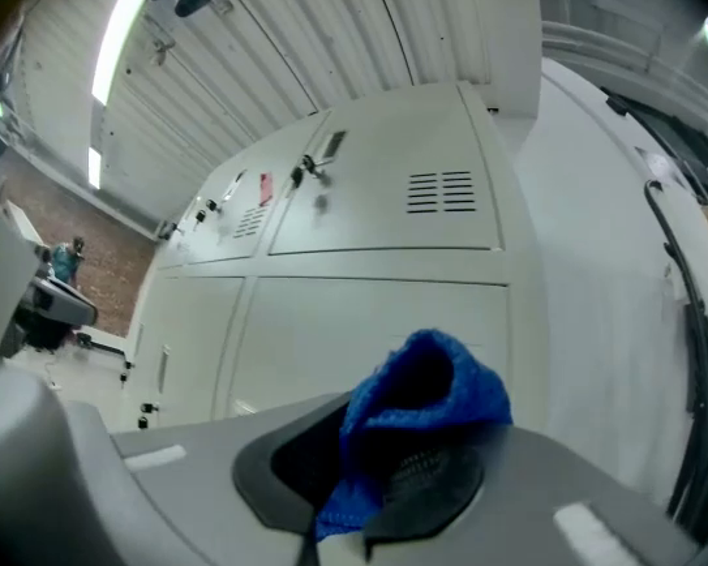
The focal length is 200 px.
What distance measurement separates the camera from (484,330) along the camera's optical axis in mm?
121

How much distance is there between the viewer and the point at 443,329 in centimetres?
13.4

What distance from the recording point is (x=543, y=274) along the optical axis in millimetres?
117

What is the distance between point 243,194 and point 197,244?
6.26 inches

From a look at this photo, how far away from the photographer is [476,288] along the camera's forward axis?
13.5 centimetres

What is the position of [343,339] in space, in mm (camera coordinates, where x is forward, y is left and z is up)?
(162, 9, -48)

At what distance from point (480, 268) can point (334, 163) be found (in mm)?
255

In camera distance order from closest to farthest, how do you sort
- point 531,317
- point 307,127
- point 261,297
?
1. point 531,317
2. point 261,297
3. point 307,127

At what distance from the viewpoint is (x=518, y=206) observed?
0.145 m

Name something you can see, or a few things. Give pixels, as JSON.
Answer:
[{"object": "cloth", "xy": [424, 393]}]

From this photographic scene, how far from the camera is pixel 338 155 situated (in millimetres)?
285

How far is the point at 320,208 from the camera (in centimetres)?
24.5

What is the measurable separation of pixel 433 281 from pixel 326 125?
0.412m

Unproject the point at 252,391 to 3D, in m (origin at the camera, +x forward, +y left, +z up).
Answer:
(0.177, 0.109, -0.113)

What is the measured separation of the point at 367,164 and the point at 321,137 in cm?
17.8

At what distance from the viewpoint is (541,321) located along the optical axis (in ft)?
0.348

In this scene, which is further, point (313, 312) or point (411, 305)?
point (313, 312)

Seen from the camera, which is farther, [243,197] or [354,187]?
[243,197]
